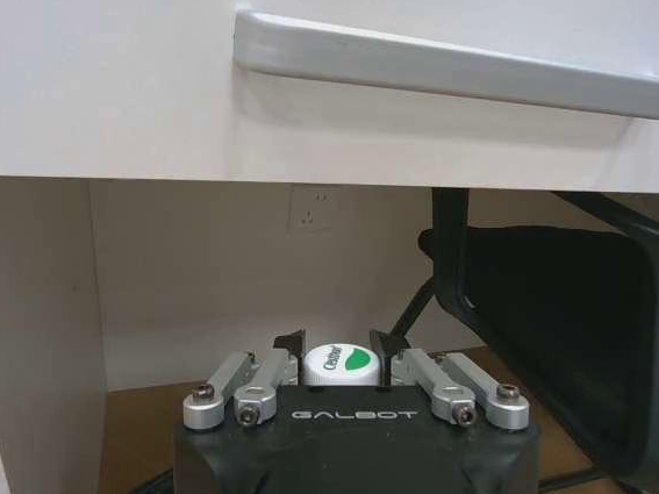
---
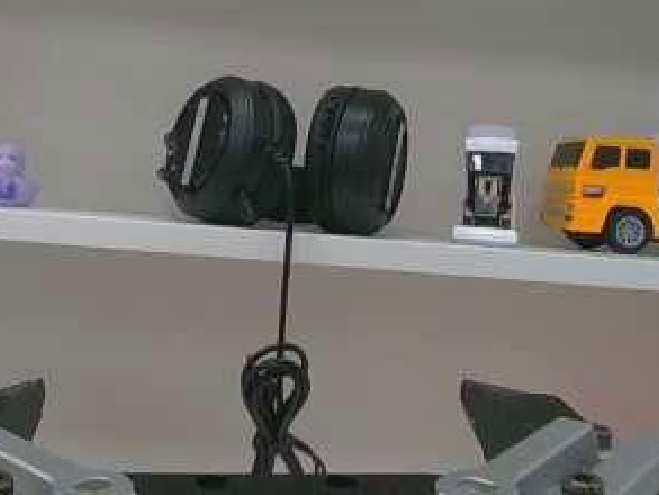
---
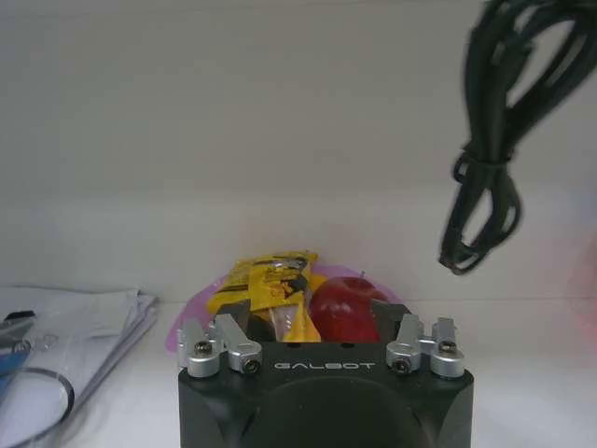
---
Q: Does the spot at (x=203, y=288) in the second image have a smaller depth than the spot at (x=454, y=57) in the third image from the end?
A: no
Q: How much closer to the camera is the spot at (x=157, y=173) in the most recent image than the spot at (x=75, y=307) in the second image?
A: 33.9 cm
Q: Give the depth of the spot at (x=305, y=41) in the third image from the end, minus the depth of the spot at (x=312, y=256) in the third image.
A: -24.9 cm
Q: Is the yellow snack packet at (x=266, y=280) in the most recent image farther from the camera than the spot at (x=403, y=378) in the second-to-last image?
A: no
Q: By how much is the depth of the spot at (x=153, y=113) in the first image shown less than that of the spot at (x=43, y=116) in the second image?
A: 55.2 cm
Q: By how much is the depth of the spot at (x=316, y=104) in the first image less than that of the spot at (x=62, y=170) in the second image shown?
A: 53.6 cm
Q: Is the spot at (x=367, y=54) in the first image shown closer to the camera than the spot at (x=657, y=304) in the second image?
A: yes
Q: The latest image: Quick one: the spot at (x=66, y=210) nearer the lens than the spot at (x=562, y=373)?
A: no
